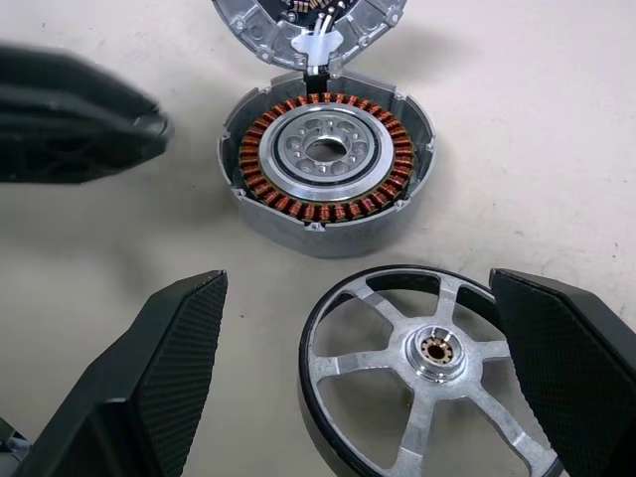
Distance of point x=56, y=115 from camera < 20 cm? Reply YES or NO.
YES.
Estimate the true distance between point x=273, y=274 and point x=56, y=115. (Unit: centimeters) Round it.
Around 10 cm.
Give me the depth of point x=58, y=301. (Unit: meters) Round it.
Around 0.16 m.
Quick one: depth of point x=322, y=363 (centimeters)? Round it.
Around 13 cm.
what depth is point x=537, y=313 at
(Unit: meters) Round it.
Around 0.08 m.
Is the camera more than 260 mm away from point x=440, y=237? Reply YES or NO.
NO.
